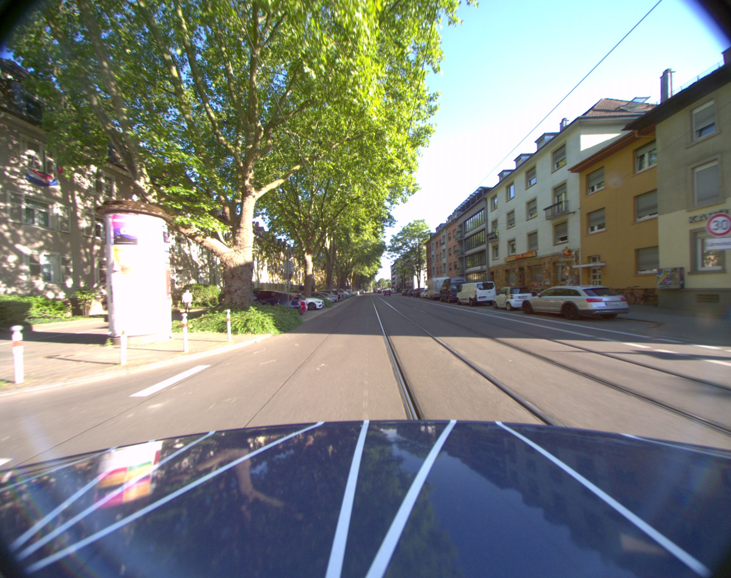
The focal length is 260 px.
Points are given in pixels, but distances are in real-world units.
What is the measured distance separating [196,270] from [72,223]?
35.7 feet

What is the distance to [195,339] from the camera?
8.63 meters

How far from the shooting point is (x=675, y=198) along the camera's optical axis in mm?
12453

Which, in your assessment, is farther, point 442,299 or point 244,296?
point 442,299

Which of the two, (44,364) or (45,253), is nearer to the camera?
(44,364)

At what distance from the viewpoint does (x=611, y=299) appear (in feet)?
33.7

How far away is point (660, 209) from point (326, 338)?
58.7 feet

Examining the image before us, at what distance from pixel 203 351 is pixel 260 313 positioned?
167 inches

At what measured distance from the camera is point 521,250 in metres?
26.4

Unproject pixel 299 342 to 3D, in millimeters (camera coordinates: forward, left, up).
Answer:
(8294, 2176, -1641)

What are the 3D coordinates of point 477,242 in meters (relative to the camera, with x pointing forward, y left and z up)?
(38.09, -16.33, 7.27)

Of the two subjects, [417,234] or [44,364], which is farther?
[417,234]

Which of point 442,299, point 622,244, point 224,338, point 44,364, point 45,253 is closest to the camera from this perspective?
point 44,364

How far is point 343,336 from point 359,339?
828 millimetres

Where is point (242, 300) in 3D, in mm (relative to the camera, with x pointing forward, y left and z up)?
(11447, 5535, -380)

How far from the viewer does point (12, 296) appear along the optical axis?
12.5m

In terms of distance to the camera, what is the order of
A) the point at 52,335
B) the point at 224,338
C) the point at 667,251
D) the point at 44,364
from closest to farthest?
1. the point at 44,364
2. the point at 224,338
3. the point at 52,335
4. the point at 667,251

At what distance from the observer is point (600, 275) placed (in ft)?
58.2

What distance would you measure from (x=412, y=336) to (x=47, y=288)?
63.8ft

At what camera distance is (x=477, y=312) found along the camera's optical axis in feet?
52.2

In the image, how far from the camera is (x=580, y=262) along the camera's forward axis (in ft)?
62.8

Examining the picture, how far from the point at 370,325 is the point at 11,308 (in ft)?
47.8

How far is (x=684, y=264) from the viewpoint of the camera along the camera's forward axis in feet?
40.1
